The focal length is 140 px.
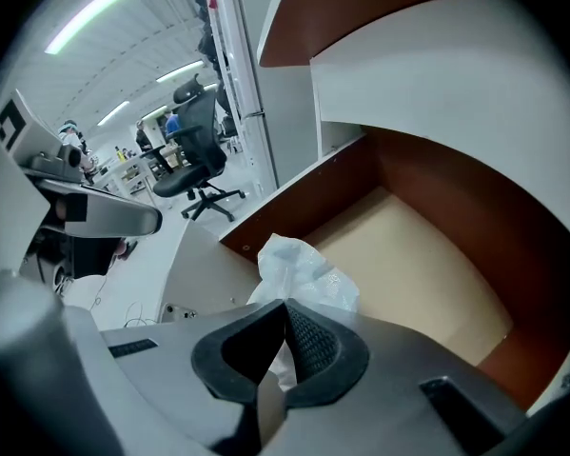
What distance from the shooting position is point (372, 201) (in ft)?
0.676

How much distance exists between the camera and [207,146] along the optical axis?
891mm

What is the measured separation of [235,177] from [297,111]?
1.582 meters

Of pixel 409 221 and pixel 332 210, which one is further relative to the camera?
pixel 332 210

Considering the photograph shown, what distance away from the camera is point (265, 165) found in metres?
0.543

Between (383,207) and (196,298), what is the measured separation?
0.887 feet

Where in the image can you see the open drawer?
(423, 267)

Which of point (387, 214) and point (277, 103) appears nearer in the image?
point (387, 214)

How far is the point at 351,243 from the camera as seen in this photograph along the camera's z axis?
192 millimetres

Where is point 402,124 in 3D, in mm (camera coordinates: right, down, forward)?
(71, -63, 60)

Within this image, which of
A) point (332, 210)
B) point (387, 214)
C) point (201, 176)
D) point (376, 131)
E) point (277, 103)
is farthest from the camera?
point (201, 176)

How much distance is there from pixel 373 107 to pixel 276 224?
0.181 metres

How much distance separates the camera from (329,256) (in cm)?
20.0

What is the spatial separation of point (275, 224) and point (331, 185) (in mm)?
101

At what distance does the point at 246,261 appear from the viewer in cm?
24.5

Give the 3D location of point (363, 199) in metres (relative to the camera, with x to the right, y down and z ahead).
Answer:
(0.130, -0.047, 0.218)

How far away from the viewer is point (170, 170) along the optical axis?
106.7cm

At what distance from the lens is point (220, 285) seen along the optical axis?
0.167m
